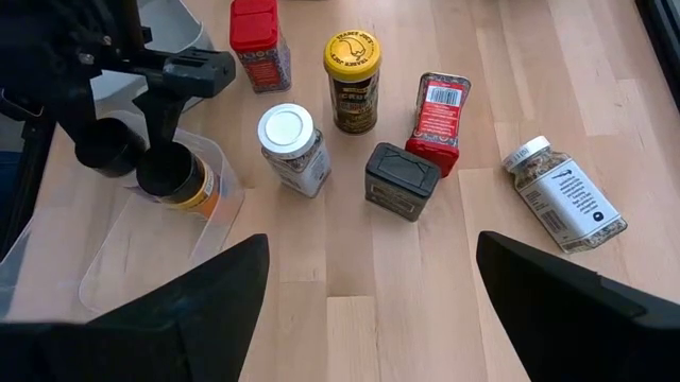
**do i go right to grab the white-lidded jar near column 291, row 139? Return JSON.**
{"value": false}

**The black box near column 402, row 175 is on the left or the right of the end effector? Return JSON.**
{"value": "right"}

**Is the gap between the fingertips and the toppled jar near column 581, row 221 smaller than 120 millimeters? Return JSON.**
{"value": false}

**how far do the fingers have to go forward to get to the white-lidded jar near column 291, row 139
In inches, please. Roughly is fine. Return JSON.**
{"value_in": 7}

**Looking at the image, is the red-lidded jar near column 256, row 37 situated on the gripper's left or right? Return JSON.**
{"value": "left"}

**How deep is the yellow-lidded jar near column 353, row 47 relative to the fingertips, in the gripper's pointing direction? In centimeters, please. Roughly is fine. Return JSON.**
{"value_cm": 22}

